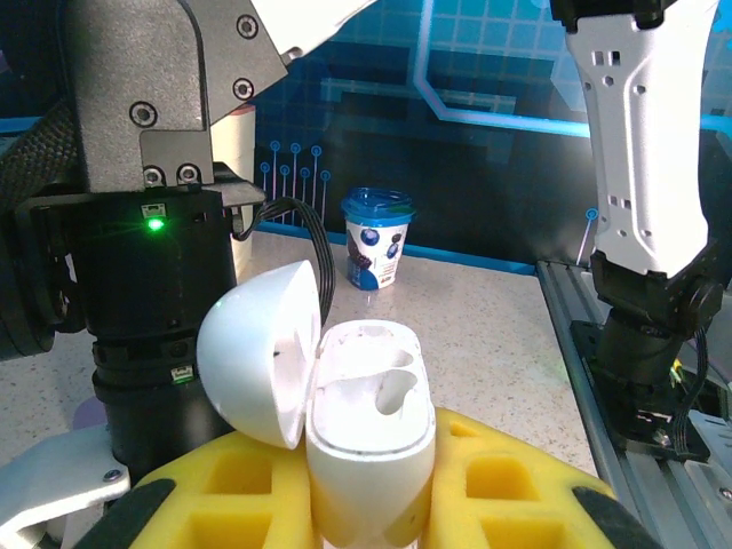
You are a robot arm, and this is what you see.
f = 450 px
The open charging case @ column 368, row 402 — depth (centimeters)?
6.8
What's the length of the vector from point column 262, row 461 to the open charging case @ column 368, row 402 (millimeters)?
19
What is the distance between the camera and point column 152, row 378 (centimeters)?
15.5
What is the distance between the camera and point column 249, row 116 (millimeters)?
529
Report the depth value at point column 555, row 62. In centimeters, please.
61.1
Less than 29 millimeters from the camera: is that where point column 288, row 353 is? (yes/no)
No
